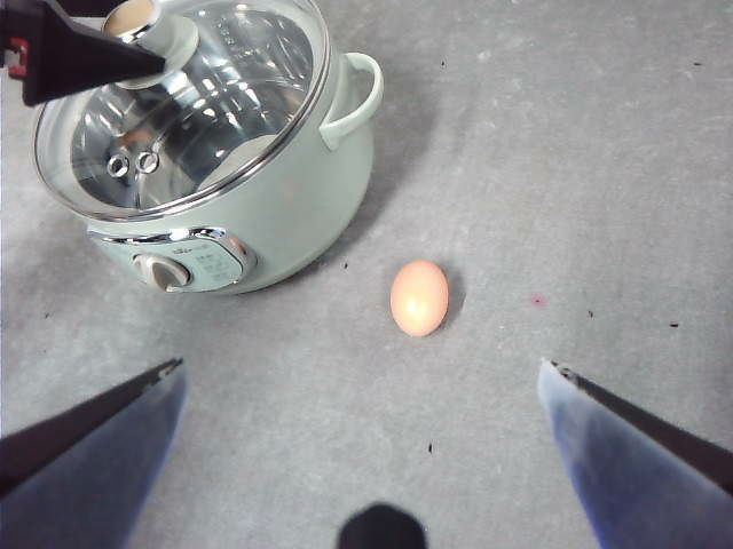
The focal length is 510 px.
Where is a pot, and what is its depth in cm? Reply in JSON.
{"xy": [207, 150], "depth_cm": 48.2}
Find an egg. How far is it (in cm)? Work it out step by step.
Pixel: (418, 297)
Endpoints: (419, 260), (419, 336)
Span in pixels = 336 - 260 = 76 px
Actual span ≈ 5.7 cm
Depth = focal length × actual span / span in pixels = 510 × 5.7 / 76 = 38.2 cm
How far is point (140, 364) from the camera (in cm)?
44.2
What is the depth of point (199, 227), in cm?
34.3
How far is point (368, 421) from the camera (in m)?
0.373
